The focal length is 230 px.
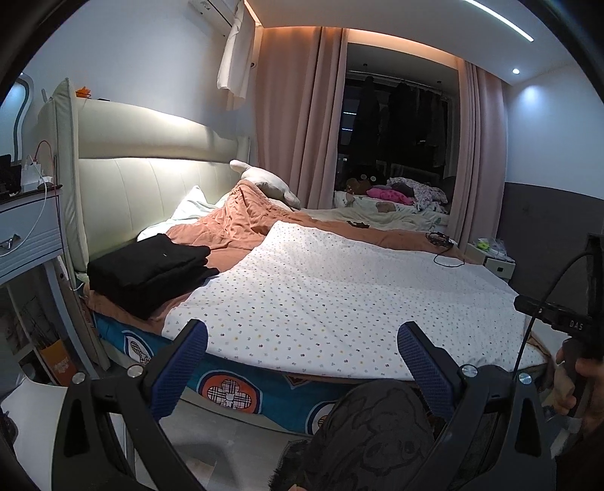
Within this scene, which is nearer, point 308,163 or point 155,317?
point 155,317

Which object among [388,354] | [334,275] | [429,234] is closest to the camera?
[388,354]

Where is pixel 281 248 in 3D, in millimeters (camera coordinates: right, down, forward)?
(-79, -33, 1007)

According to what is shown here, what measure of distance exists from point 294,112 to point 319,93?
0.276 meters

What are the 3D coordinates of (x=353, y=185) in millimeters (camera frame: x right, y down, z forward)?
(542, -713, 2237)

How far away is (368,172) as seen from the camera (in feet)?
7.844

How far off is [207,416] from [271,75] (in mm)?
2426

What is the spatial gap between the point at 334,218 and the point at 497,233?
1703 millimetres

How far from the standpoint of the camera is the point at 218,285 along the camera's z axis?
615 mm

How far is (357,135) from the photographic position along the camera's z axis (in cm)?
209.7

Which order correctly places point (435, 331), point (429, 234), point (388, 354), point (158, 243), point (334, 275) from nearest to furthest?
point (388, 354)
point (435, 331)
point (158, 243)
point (334, 275)
point (429, 234)

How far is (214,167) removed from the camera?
147.2 cm

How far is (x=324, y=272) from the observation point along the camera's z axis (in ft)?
2.709

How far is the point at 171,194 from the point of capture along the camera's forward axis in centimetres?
102.3

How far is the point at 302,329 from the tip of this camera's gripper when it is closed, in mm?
371

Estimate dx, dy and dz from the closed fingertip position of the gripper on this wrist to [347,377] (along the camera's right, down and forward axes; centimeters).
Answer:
(8.5, 17.9, 23.7)

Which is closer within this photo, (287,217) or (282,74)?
(287,217)

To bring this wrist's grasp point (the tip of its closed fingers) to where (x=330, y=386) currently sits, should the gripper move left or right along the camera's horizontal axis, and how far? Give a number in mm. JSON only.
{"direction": "right", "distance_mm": 63}

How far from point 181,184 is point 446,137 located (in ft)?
8.928

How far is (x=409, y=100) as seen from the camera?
5.968 feet

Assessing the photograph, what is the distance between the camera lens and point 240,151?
1.883 m

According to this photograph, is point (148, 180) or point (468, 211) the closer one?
point (148, 180)

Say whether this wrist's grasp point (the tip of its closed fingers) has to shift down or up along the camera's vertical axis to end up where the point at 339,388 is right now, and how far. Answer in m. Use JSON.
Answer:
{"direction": "down", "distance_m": 0.240}

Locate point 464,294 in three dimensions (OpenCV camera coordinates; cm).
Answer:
(61.1, 14.1, 70.3)

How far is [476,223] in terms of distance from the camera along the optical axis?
66.72 inches

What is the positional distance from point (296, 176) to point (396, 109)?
1.411 m

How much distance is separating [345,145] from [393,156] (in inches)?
23.21
